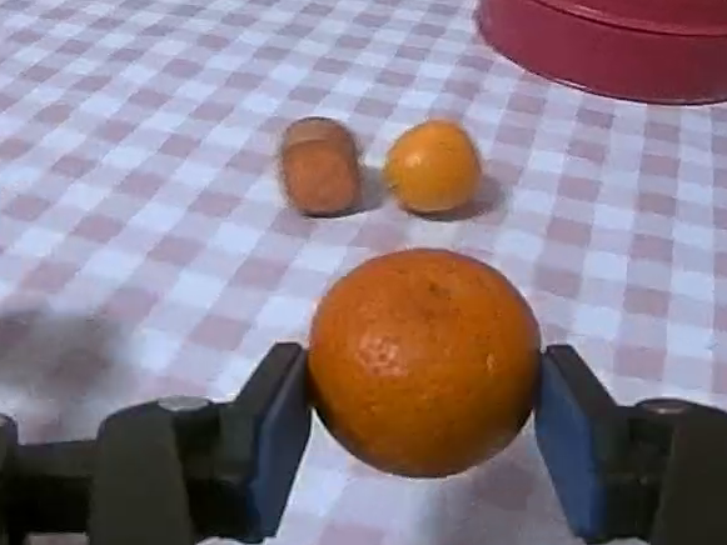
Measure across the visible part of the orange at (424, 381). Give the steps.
Real size ≈ 3.6 cm
Opposite edges: (424, 249), (424, 476)
Apparent size = 476 − 249 = 227 px
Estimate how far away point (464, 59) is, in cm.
43.8
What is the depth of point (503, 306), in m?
0.142
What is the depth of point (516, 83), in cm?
42.1
